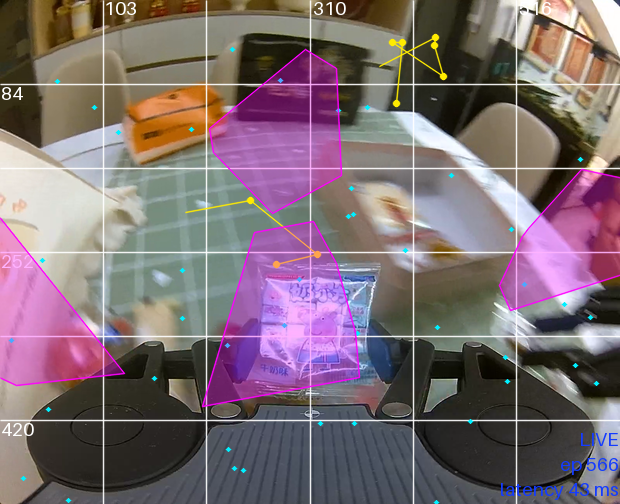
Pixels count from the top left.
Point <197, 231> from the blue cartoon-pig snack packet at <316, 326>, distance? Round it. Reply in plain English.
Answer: Roughly 8 in in a straight line.
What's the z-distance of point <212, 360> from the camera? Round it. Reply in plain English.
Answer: Close to 3 in.
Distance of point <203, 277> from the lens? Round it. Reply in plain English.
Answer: It's 10 in away.
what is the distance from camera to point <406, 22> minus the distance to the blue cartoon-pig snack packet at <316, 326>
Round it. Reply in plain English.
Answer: It's 33 in deeper.
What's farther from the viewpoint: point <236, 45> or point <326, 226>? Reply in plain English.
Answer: The farther one is point <236, 45>.
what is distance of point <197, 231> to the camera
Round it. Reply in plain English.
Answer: Roughly 11 in from the viewpoint.
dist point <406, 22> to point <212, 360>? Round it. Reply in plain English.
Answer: Straight line: 61 in.
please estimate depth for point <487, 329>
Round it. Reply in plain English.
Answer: About 10 in.
